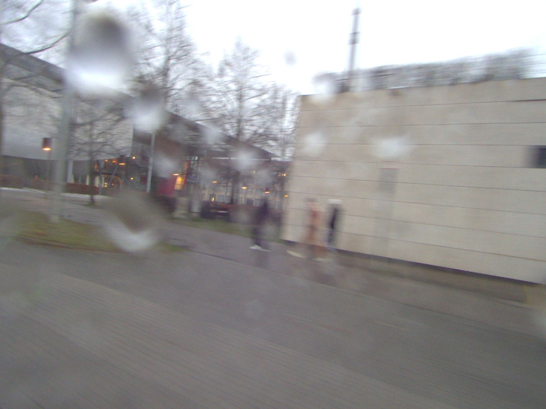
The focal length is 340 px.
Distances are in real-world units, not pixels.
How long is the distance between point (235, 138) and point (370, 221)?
46.5 ft

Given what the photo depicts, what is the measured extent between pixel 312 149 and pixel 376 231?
12.1 feet

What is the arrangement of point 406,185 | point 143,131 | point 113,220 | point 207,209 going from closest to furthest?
1. point 406,185
2. point 113,220
3. point 143,131
4. point 207,209

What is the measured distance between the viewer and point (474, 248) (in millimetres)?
10178

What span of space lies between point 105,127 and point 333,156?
13.8 meters

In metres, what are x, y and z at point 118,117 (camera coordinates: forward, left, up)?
(15.54, 7.25, 3.95)

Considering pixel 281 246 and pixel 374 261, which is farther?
pixel 281 246

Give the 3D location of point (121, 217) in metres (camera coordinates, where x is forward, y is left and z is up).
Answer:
(15.43, 7.14, -0.59)

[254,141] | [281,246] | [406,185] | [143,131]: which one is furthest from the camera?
[254,141]

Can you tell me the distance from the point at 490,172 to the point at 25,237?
1223 centimetres

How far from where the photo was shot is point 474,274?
33.1ft

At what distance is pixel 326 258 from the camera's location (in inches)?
376

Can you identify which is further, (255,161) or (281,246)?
(255,161)

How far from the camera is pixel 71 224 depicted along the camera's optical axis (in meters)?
10.4

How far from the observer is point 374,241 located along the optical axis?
37.7 feet

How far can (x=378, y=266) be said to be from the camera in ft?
29.8

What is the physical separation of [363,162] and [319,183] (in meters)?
1.71

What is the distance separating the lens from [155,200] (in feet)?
56.2

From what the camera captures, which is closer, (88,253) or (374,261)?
(88,253)

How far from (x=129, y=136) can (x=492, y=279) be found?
1925 cm

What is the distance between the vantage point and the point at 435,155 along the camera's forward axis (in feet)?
35.4

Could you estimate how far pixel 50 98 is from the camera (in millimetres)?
12183

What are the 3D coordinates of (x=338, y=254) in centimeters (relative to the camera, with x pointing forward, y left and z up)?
(1020, -195, -144)
